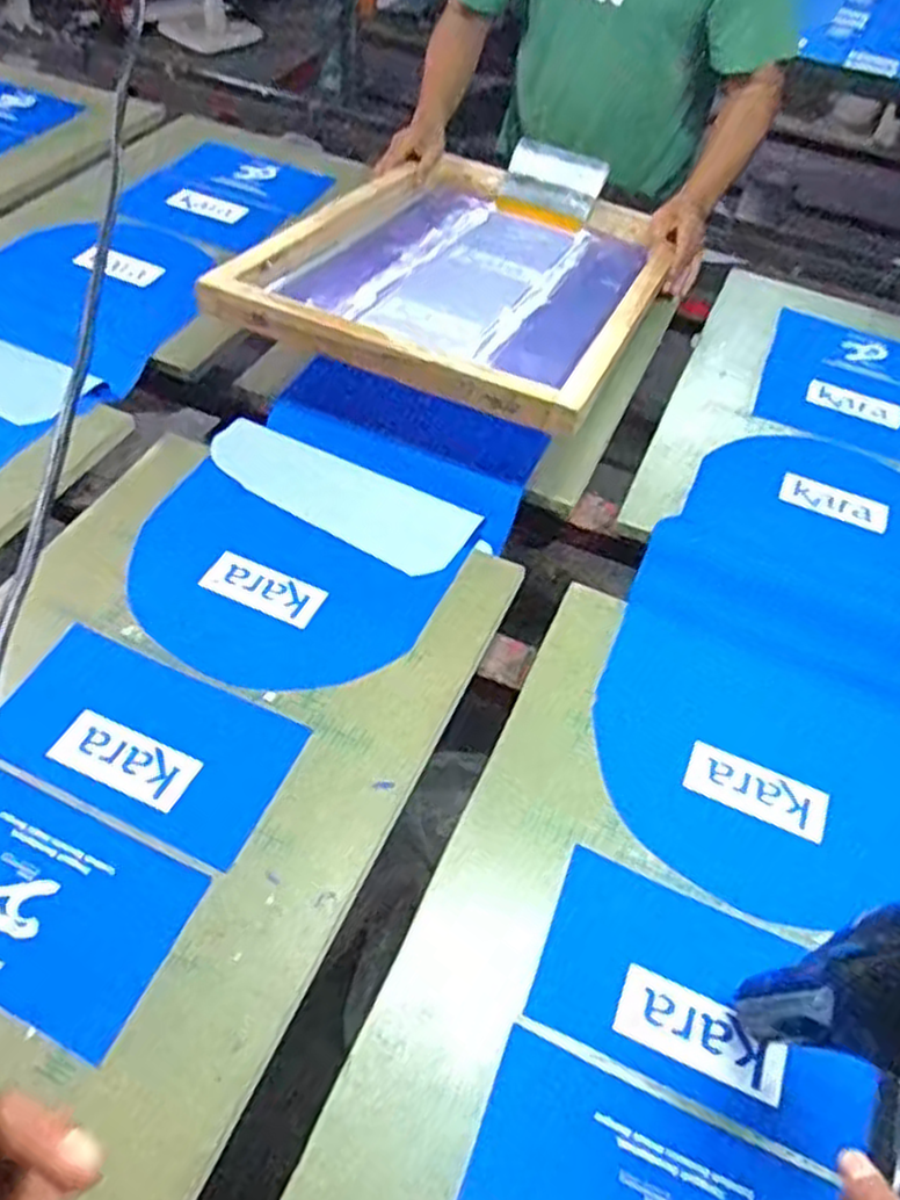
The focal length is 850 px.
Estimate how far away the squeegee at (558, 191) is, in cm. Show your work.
Opposite edges: (506, 171), (597, 199)
Real size ≈ 15.1 cm
Size in the image = √((597 - 506)² + (199 - 171)²) = 95 px
Distance = focal length · real size / size in the image = 850 · 15.1 / 95 = 135.1 cm
